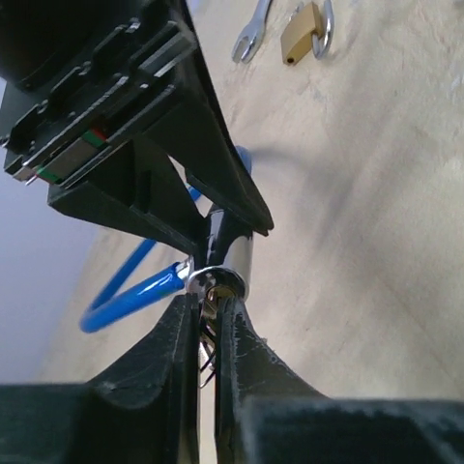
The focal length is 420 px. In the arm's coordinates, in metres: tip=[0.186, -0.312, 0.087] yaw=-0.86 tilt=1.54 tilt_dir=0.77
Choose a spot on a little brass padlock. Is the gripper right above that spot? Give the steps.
Little brass padlock: pixel (305, 24)
Spot straight below the gripper: (364, 350)
Gap right in the picture ~ 0.024 m, after correcting for the viewing angle (in raw pixels, the point is left of the landing spot)
Gap up in the picture ~ 0.234 m
Picture right, in the arm's axes = (cos(yaw), sin(yaw)) = (cos(-0.86), sin(-0.86)) = (0.652, -0.758)
Picture up, in the arm's axes = (-sin(yaw), cos(yaw)) = (0.758, 0.652)
Move = gap right * picture right + gap up * picture up = 0.024 * (0.652, -0.758) + 0.234 * (0.758, 0.652) = (0.193, 0.134) m
Goal = tip + move = (0.186, -0.312) + (0.193, 0.134) = (0.379, -0.178) m
Length of the move = sqrt(0.193**2 + 0.134**2) = 0.235 m
Lined up (within 0.02 m)? 0.235 >= 0.02, so no
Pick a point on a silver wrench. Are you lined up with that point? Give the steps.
Silver wrench: pixel (248, 43)
Spot straight below the gripper: (364, 350)
Gap right in the picture ~ -0.046 m
Gap up in the picture ~ 0.321 m
Picture right, in the arm's axes = (cos(yaw), sin(yaw)) = (cos(-0.86), sin(-0.86)) = (0.652, -0.758)
Picture up, in the arm's axes = (-sin(yaw), cos(yaw)) = (0.758, 0.652)
Move = gap right * picture right + gap up * picture up = -0.046 * (0.652, -0.758) + 0.321 * (0.758, 0.652) = (0.213, 0.244) m
Goal = tip + move = (0.186, -0.312) + (0.213, 0.244) = (0.399, -0.068) m
Length of the move = sqrt(0.213**2 + 0.244**2) = 0.324 m
Lined up (within 0.02 m)? 0.324 >= 0.02, so no
